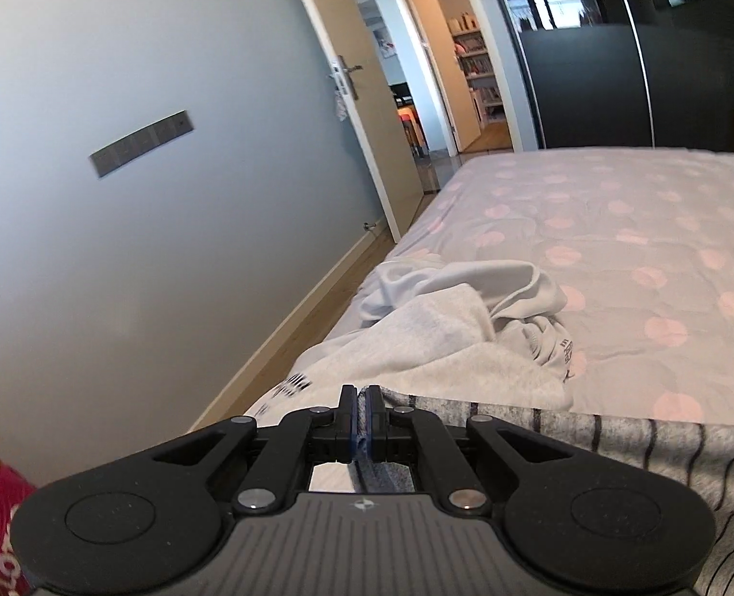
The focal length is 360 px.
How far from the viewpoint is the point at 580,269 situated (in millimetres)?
527

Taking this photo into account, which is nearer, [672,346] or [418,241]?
[672,346]

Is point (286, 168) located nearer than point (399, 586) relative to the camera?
No

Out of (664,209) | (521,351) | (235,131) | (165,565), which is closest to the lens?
(165,565)

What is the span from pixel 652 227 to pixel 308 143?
4.050 feet

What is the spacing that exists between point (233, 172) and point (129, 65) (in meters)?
0.541

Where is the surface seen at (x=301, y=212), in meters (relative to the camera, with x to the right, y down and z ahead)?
(-0.253, -0.333, 1.380)

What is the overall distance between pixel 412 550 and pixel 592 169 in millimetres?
1113

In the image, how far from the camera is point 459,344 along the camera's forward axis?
14.23 inches

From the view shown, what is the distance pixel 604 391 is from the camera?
1.109 feet

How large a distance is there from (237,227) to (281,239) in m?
0.192

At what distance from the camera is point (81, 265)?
2.557 feet

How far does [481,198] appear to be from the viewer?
90.2cm

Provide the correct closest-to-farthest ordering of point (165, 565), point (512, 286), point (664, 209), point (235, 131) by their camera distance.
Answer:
point (165, 565)
point (512, 286)
point (664, 209)
point (235, 131)

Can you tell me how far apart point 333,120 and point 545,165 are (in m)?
0.908

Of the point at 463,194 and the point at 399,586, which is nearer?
the point at 399,586

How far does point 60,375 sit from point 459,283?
3.409ft

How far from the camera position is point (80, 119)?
701 millimetres

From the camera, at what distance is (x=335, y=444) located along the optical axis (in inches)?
3.68

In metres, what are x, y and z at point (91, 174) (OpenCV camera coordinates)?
(-0.770, -0.357, 0.766)

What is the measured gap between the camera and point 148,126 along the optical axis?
87.4 centimetres

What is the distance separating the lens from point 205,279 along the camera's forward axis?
1105 mm

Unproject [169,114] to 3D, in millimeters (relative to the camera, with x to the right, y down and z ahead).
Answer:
(-614, -581, 918)
